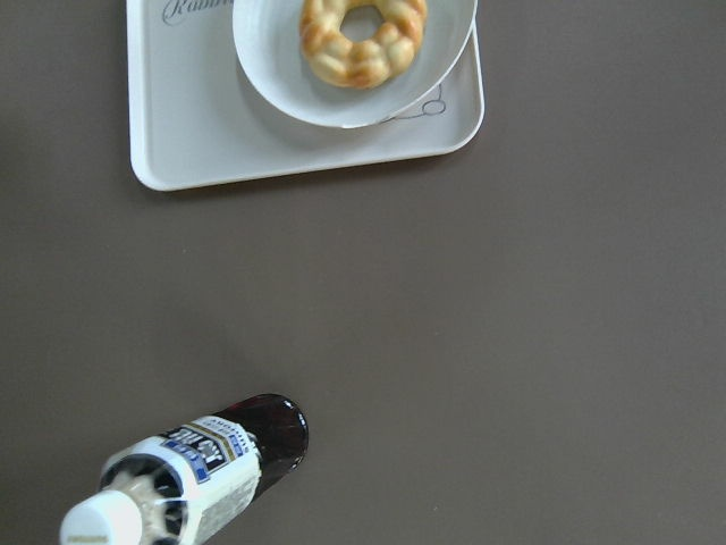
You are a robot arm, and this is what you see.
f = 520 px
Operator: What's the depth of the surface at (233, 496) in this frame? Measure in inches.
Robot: 11.3 inches
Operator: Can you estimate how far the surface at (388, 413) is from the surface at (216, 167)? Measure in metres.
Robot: 0.254 metres
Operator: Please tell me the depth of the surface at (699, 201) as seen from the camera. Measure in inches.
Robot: 14.7 inches
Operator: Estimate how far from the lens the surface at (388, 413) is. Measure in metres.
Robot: 0.406 metres
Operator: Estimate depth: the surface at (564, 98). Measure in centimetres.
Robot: 39.9 centimetres
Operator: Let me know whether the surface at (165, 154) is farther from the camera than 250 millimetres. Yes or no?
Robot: Yes
